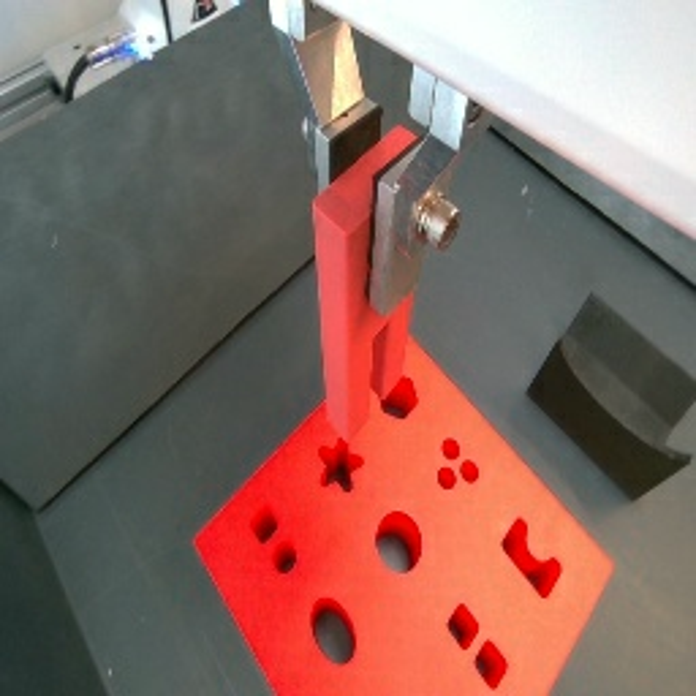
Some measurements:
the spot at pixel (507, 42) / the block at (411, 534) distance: 32 centimetres
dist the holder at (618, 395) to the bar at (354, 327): 40 centimetres
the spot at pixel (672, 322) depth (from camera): 48 centimetres
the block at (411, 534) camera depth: 35 centimetres
